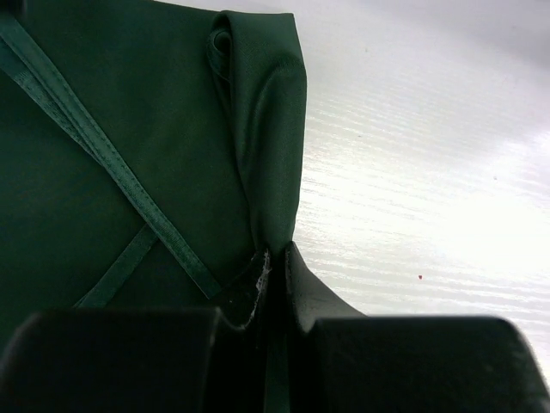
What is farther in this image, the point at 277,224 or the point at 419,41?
the point at 419,41

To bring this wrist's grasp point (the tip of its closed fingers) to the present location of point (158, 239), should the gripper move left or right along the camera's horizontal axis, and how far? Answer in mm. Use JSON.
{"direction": "left", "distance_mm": 52}

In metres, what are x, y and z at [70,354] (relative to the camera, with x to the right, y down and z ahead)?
(-0.020, 0.014, 0.032)

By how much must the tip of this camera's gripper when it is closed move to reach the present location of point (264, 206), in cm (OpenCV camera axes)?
(-0.5, -1.9, 0.1)

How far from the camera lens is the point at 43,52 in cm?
14.2

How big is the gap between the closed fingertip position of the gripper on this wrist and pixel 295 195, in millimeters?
27

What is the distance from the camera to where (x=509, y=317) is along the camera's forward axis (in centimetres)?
18.1

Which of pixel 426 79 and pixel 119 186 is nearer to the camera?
pixel 119 186

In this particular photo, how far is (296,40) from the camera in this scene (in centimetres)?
16.2

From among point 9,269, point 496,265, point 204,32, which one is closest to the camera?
point 9,269

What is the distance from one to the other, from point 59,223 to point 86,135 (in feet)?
0.128

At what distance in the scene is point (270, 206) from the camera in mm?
149

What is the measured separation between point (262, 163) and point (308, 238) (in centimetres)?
4.3

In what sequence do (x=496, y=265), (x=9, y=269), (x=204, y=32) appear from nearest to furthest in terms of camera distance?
1. (x=9, y=269)
2. (x=204, y=32)
3. (x=496, y=265)

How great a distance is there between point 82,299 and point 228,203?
74 millimetres

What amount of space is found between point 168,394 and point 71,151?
0.476 ft

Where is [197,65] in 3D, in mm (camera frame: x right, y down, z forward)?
(-39, -66, 157)

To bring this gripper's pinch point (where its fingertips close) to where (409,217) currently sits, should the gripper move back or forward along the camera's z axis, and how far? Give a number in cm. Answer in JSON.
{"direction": "forward", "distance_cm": 2.5}

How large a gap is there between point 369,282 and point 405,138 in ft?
0.253

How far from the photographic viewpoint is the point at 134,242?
14.6 centimetres

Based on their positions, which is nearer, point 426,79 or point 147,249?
point 147,249

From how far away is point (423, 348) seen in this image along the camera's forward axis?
0.033 metres

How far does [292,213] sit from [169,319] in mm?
122

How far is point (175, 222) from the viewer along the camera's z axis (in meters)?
0.150

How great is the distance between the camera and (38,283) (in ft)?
0.452

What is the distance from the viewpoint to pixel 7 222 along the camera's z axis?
0.136 meters

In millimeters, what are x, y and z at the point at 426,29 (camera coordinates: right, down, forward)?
(81, -99, 185)
